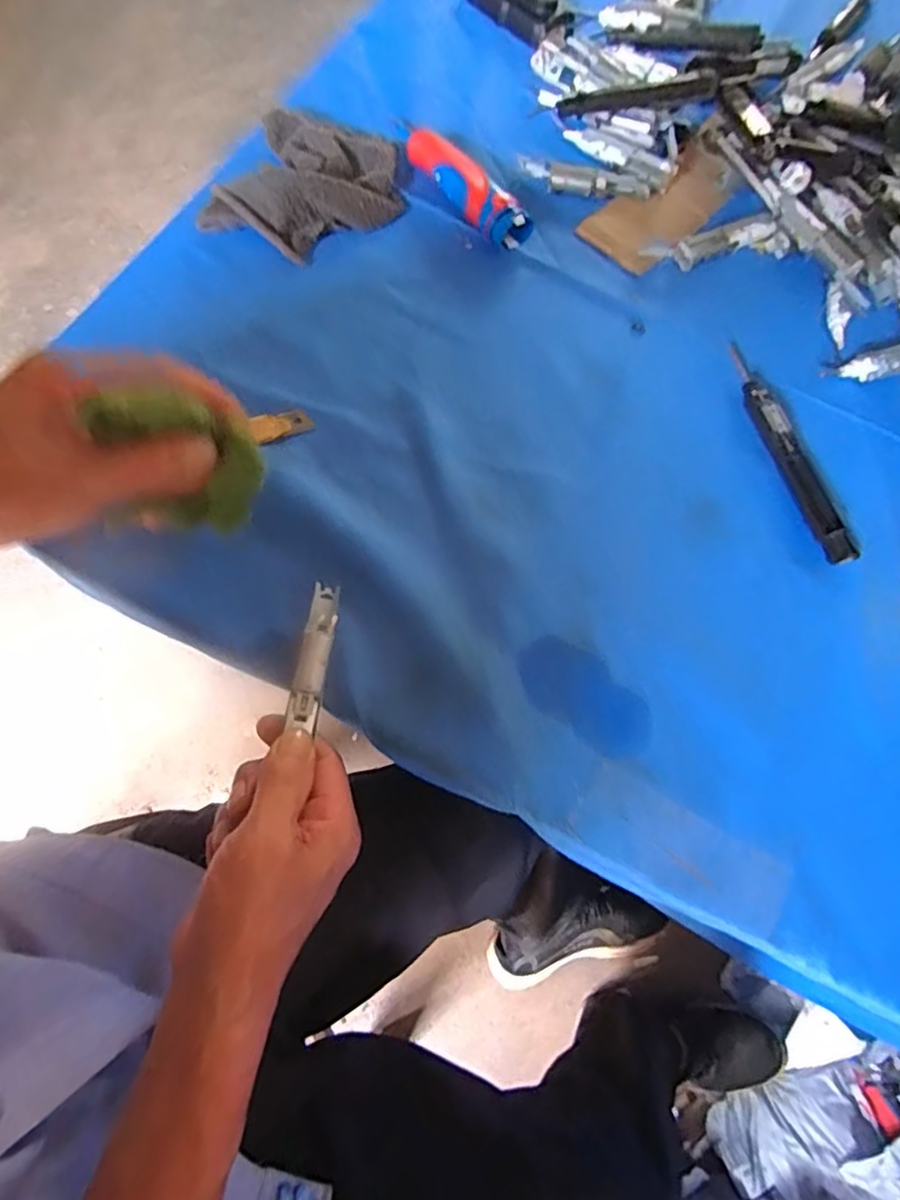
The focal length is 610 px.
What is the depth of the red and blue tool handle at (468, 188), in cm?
47.6
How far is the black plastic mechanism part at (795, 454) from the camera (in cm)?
41.5
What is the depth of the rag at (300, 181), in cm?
47.2
